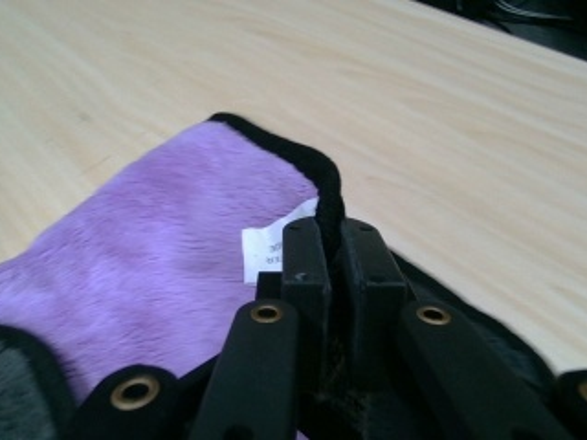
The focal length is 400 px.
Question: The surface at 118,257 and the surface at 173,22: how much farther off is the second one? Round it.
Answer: 14 centimeters farther.

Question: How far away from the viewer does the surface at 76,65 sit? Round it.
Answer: Maybe 29 centimeters.

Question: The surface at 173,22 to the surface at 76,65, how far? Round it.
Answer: roughly 8 centimeters

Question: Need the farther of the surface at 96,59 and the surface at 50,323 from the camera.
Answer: The surface at 96,59 is further.

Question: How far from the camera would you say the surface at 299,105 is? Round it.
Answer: I'd estimate 25 centimeters.

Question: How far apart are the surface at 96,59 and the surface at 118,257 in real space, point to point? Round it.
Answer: approx 19 centimeters

